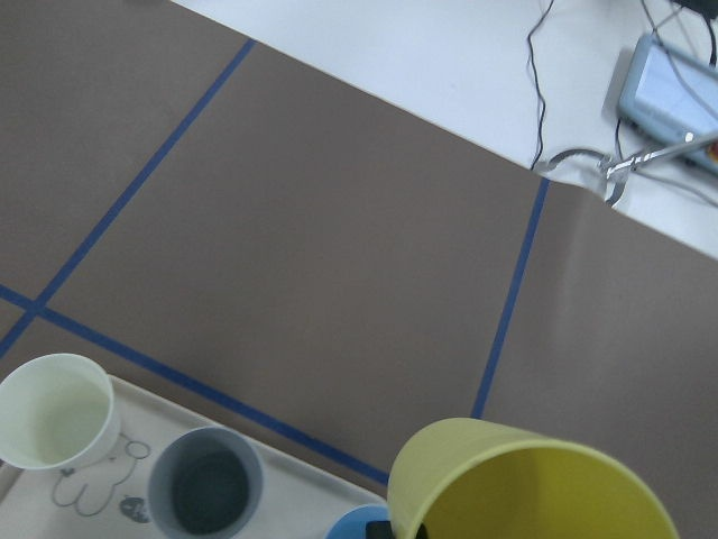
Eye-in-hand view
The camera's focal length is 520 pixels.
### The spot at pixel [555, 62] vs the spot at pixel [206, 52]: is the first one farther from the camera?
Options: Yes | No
Yes

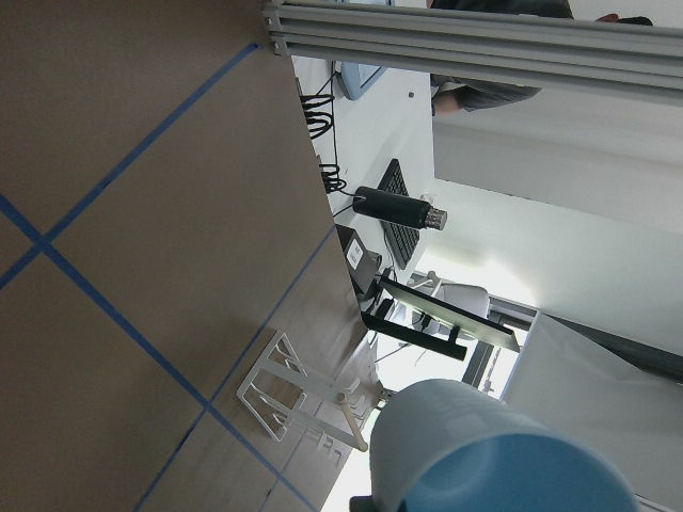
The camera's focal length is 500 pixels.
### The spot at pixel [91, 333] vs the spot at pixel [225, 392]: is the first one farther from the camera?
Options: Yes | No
No

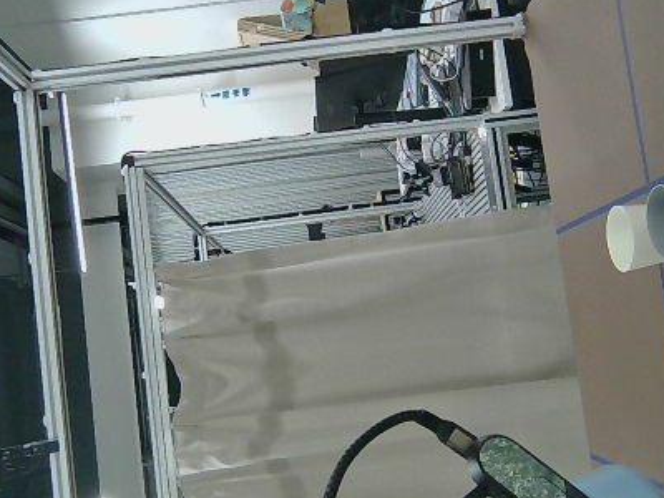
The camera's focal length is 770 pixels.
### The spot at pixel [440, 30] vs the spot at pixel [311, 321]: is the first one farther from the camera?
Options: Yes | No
No

